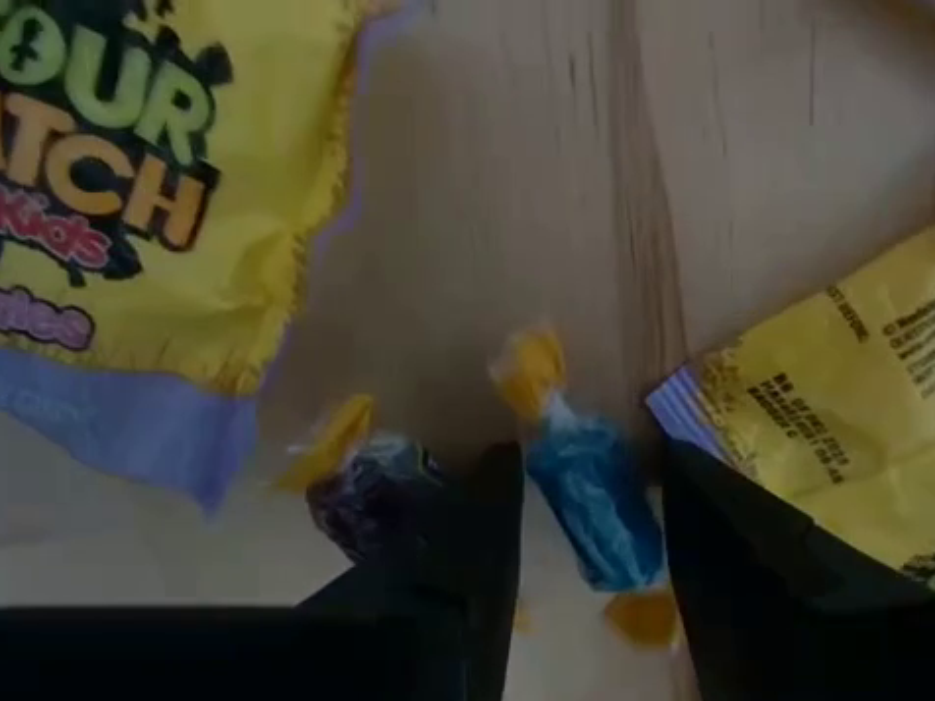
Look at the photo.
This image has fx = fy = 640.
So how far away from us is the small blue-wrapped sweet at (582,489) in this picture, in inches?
4.0 in, roughly.
